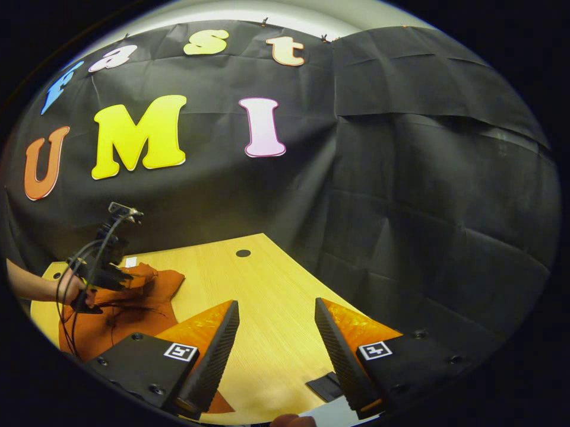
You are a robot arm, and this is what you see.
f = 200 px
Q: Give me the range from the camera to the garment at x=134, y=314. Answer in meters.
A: ~0.295 m
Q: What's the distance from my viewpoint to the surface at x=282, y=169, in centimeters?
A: ~80.2 cm
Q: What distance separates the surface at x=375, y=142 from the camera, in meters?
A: ~0.723 m
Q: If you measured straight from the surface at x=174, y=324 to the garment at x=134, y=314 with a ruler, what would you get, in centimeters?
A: ~13.1 cm
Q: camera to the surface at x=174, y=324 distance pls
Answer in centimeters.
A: ~30.5 cm
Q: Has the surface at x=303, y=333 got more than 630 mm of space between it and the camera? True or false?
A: False
